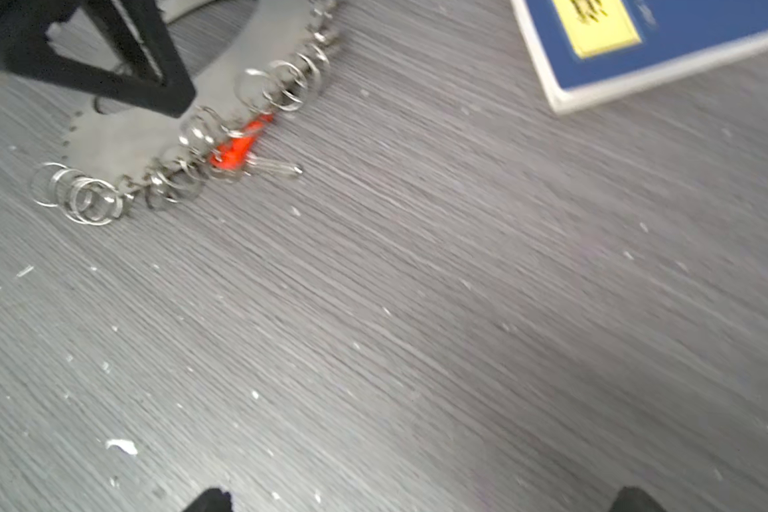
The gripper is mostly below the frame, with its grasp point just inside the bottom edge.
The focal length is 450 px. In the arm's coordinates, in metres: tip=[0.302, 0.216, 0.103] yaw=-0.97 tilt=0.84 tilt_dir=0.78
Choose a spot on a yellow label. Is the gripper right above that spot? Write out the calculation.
Yellow label: pixel (597, 22)
Where the gripper would land: (463, 474)
Offset right in the image ≈ 0.072 m
Offset up in the image ≈ 0.185 m
Image right, in the arm's axes = (cos(yaw), sin(yaw)) = (cos(-0.97), sin(-0.97)) = (0.565, -0.825)
Image up, in the arm's axes = (-sin(yaw), cos(yaw)) = (0.825, 0.565)
Move = offset right × image right + offset up × image up = 0.072 × (0.565, -0.825) + 0.185 × (0.825, 0.565) = (0.193, 0.045) m
Target = tip + move = (0.302, 0.216) + (0.193, 0.045) = (0.495, 0.261) m
Length of the move = √(0.193² + 0.045²) = 0.198 m
Lined up (within 0.02 m)? 0.198 ≥ 0.02, so no
